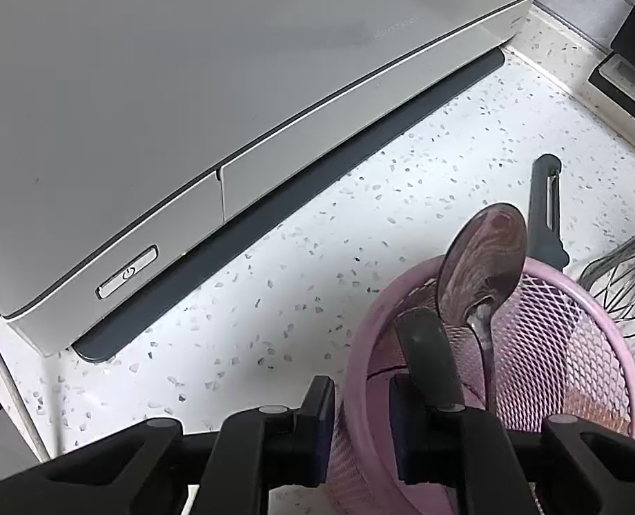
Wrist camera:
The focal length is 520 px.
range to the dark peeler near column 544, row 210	0.276 metres
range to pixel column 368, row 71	0.225 metres
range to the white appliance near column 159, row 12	0.116 metres
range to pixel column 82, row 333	0.195 metres
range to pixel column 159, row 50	0.127 metres
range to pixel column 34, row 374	0.206 metres
